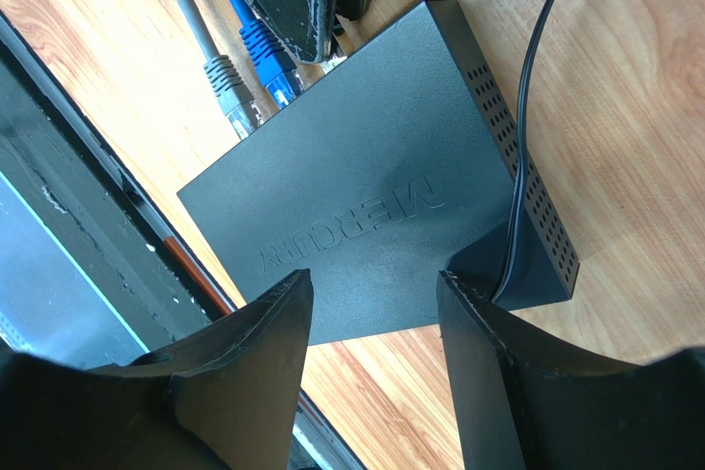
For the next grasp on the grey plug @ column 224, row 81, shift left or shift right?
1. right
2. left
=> 2. left
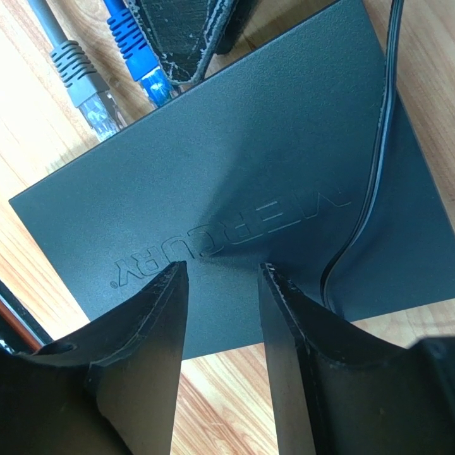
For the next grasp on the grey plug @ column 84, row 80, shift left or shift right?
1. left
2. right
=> 1. left
